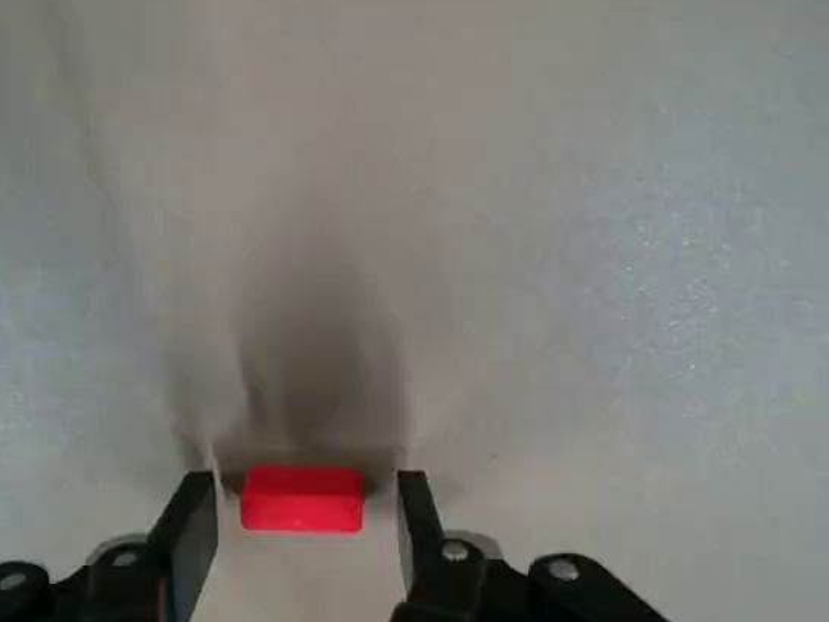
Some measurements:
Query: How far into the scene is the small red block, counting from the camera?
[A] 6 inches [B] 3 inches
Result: [A] 6 inches
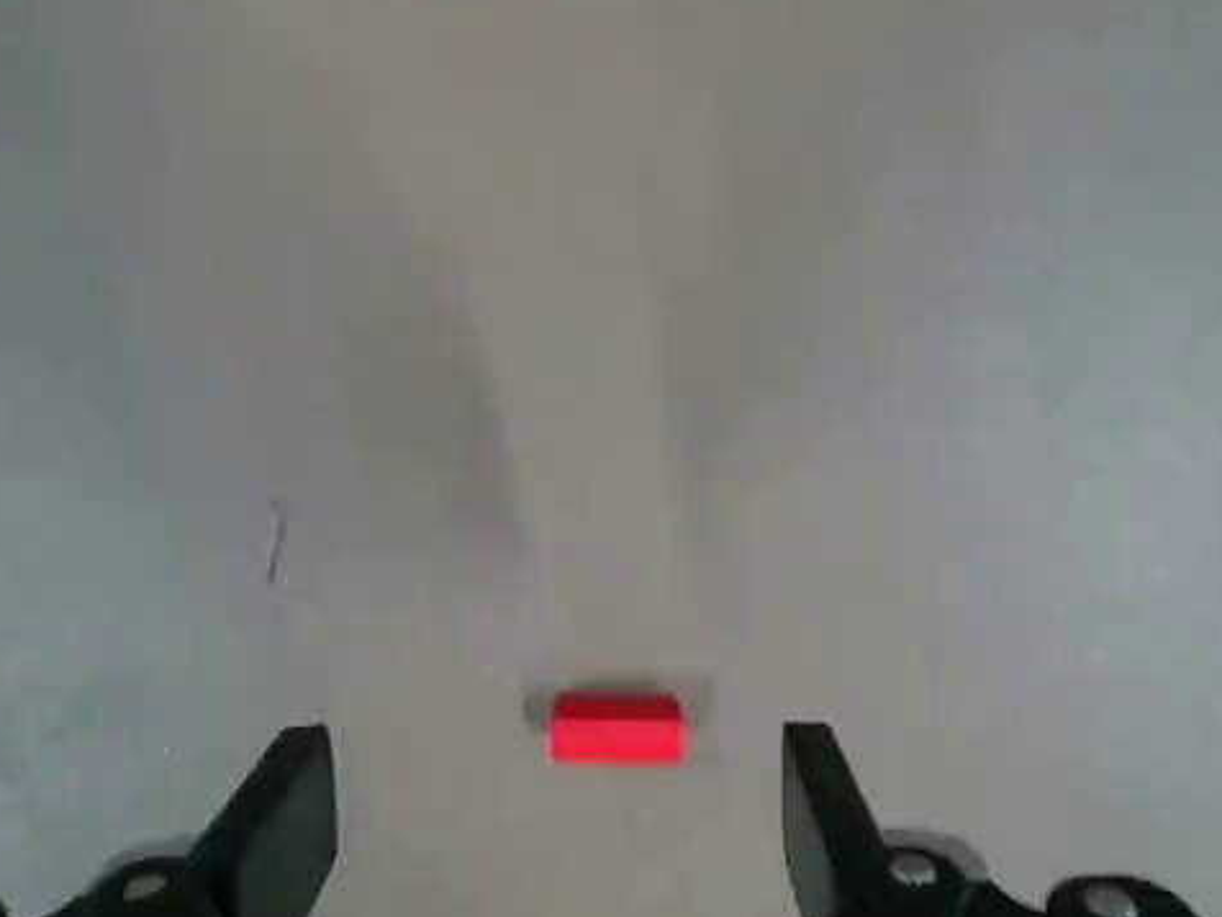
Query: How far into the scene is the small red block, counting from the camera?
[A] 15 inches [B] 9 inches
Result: [B] 9 inches
